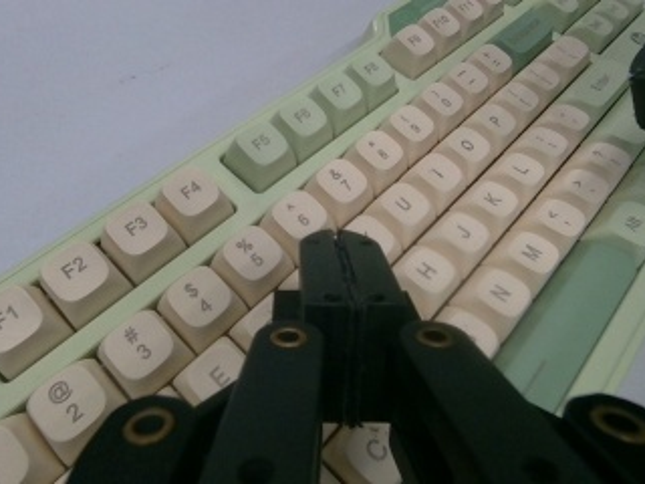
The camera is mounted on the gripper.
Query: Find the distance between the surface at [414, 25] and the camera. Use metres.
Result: 0.184 metres
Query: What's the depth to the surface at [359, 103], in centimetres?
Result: 16.0 centimetres
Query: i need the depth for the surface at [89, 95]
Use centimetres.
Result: 20.1 centimetres
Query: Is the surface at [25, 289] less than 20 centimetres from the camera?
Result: Yes
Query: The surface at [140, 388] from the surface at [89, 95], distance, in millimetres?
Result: 160 millimetres
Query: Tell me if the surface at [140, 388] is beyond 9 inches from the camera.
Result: No
